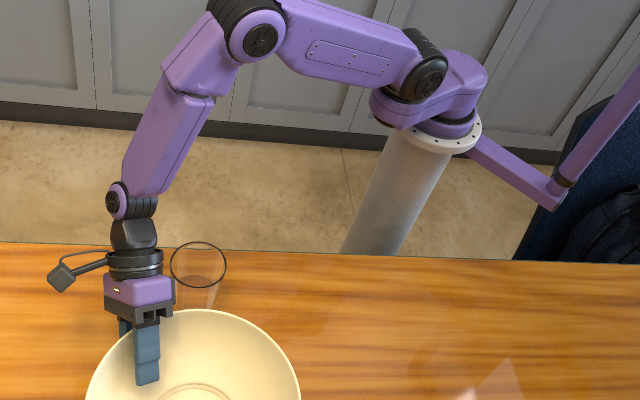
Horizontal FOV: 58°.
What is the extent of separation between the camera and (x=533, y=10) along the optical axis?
1.959 metres

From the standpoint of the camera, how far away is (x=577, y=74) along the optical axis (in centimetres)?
221.7

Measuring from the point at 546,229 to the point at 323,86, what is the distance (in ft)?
3.476

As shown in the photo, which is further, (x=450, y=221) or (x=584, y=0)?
(x=450, y=221)

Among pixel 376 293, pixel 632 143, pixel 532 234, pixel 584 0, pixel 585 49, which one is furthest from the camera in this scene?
pixel 585 49

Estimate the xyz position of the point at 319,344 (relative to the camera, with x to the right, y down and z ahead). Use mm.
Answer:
(-1, 221, 894)

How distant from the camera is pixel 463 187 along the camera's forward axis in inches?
93.20

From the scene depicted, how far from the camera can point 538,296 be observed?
105.7 cm

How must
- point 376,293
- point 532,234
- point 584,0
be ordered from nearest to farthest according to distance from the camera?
point 376,293 < point 532,234 < point 584,0

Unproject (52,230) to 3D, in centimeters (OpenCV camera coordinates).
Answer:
(-82.7, 9.4, 180.4)

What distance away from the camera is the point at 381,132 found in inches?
91.07

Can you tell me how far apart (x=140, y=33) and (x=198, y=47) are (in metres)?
1.405

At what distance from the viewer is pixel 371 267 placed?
1.013m

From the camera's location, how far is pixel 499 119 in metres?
2.353

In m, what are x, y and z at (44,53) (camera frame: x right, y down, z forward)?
(-0.887, -0.472, 1.878)

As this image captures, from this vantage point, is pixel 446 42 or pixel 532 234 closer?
pixel 532 234

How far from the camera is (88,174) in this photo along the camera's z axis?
1977mm

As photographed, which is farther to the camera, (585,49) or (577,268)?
(585,49)

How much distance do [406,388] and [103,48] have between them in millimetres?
1508

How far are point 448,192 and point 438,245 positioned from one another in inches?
11.40

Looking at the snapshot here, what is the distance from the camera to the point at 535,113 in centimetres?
235.1

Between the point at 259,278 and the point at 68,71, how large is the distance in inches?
53.44

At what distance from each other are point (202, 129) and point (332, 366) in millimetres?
1483
